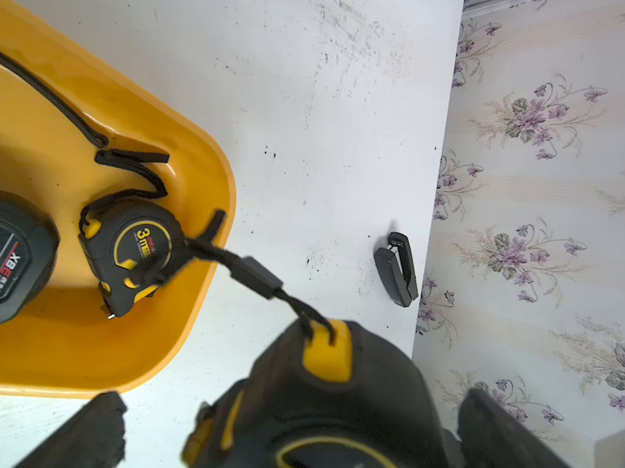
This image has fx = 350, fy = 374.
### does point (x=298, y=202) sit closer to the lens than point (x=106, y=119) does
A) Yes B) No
B

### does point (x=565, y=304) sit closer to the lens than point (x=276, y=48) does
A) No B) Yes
A

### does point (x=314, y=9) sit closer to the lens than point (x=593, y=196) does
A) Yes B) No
A

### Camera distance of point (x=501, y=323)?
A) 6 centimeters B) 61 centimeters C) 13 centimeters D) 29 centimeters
B

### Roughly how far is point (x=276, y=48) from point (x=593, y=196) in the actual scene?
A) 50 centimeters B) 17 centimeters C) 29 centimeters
A

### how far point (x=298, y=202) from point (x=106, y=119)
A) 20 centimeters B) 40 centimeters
A

